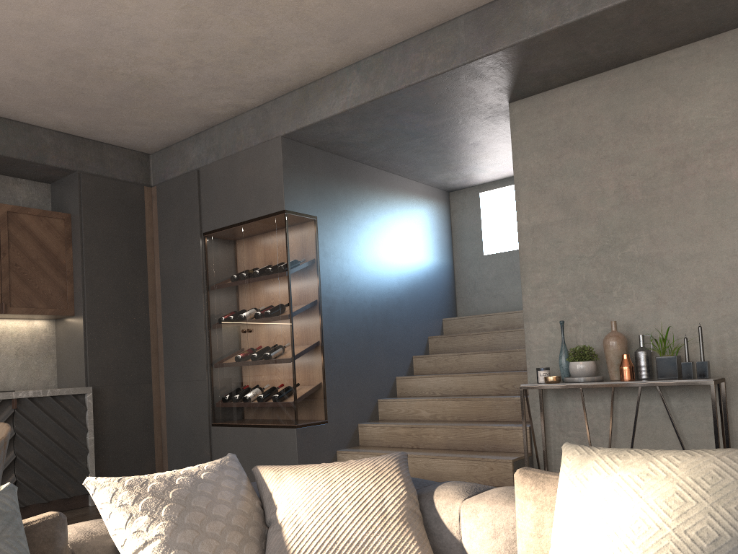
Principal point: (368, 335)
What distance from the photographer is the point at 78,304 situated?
5.31 m

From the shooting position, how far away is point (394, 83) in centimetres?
412

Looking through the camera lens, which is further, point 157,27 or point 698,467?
point 157,27

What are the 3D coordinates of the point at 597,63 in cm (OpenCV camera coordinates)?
(139, -166, 389)

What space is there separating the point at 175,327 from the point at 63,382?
1049 millimetres

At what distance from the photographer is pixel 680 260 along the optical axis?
3737 millimetres

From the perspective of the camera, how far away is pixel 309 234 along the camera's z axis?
195 inches

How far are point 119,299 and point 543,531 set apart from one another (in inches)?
187

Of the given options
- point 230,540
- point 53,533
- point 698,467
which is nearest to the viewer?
point 698,467

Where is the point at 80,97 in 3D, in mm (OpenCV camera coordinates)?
(-2092, -1726, 4614)

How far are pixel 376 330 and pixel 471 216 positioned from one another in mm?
1824

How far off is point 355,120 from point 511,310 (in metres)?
2.57

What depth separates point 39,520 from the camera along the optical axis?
1479 millimetres

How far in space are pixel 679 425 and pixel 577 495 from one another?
8.61ft

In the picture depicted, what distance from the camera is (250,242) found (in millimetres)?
5022

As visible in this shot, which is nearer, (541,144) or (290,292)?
(541,144)

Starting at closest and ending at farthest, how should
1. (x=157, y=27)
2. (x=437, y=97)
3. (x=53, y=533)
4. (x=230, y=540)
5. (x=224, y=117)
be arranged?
(x=53, y=533)
(x=230, y=540)
(x=157, y=27)
(x=437, y=97)
(x=224, y=117)

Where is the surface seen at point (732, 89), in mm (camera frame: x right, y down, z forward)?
(2039, -1380, 3569)

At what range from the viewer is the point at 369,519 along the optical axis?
71.8 inches

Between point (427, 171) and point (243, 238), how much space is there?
1796mm

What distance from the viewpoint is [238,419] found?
16.8 ft

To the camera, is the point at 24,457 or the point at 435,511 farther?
the point at 24,457

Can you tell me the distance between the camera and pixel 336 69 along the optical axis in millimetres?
4419
